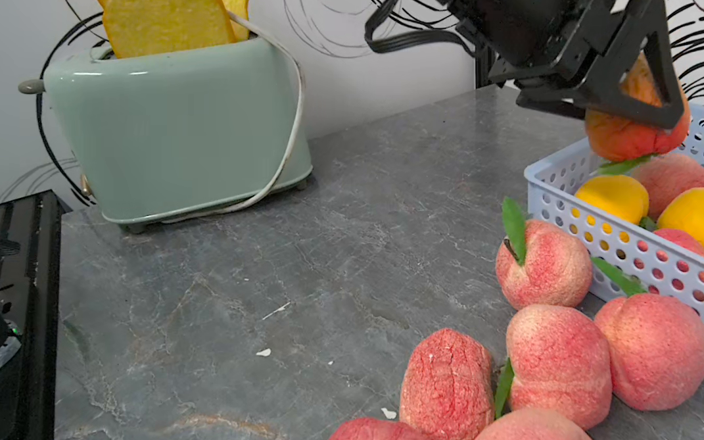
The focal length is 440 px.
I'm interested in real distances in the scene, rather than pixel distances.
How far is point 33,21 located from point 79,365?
0.418 metres

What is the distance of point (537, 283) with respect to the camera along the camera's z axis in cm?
30.0

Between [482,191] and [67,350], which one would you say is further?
[482,191]

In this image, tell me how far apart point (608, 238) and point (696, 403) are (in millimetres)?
119

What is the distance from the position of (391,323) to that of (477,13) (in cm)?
22.7

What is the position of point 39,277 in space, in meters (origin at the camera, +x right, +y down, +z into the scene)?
(-0.296, 0.055, 0.512)

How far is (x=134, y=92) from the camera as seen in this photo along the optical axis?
1.590ft

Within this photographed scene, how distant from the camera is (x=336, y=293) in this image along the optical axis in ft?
1.339

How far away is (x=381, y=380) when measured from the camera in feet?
1.050

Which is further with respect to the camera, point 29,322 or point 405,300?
point 29,322

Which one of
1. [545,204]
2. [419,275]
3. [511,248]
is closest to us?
[511,248]

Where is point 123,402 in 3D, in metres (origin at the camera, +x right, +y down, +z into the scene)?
(-0.157, 0.123, 0.356)

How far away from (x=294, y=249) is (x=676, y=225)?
360 mm

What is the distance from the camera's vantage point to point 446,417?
0.786 feet

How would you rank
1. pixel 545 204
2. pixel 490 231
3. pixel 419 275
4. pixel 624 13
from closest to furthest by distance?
1. pixel 624 13
2. pixel 545 204
3. pixel 419 275
4. pixel 490 231

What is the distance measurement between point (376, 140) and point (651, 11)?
48.0cm

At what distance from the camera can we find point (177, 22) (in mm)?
486

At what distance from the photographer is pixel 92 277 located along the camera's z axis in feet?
1.638

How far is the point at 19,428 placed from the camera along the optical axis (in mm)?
348

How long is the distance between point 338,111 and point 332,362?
525mm

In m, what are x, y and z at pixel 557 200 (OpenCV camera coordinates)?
(0.170, -0.015, 0.337)

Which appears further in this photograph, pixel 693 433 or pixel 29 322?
pixel 29 322

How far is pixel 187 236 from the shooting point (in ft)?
1.750
